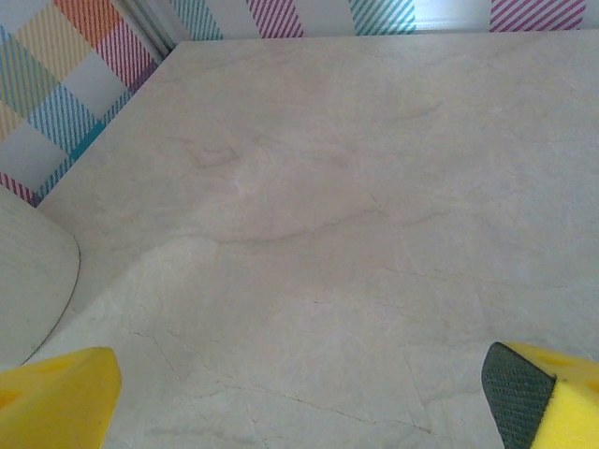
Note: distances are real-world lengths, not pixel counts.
what is distance between the spot at pixel (79,47) and the spot at pixel (289,92)
Answer: 0.412 m
Where along the depth axis is the table at pixel (328,187), counting from the camera?
Answer: 0.387 m
The spot at pixel (543,240) closer than the spot at pixel (300,58)? True or false?
Answer: true
